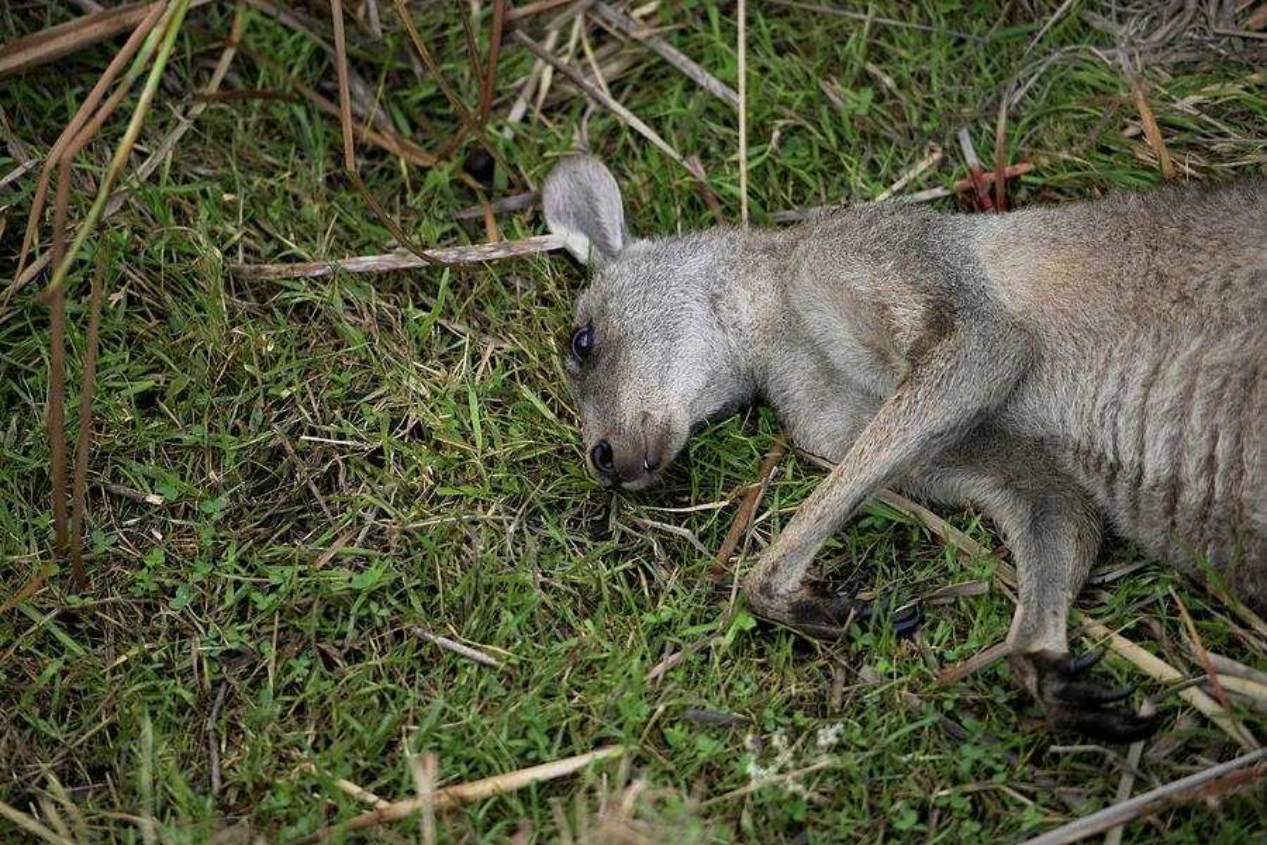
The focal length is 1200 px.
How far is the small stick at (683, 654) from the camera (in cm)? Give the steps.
Edges: (645, 680), (715, 632)
True span ≈ 30.6 cm
Span in pixels = √((715 - 645)² + (680 - 632)²) = 85 px
Depth = focal length × true span / span in pixels = 1200 × 30.6 / 85 = 432.0 cm
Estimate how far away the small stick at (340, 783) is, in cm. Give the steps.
Edges: (301, 764), (385, 806)
True span ≈ 31.1 cm
Span in pixels = √((385 - 301)² + (806 - 764)²) = 94 px
Depth = focal length × true span / span in pixels = 1200 × 31.1 / 94 = 397.0 cm
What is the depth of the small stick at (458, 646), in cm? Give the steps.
Edges: (412, 630), (505, 667)
True span ≈ 36.6 cm
Span in pixels = √((505 - 412)² + (667 - 630)²) = 100 px
Depth = focal length × true span / span in pixels = 1200 × 36.6 / 100 = 439.2 cm
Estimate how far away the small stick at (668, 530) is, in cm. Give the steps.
Edges: (632, 516), (709, 552)
True span ≈ 34.0 cm
Span in pixels = √((709 - 632)² + (552 - 516)²) = 85 px
Depth = focal length × true span / span in pixels = 1200 × 34.0 / 85 = 480.0 cm
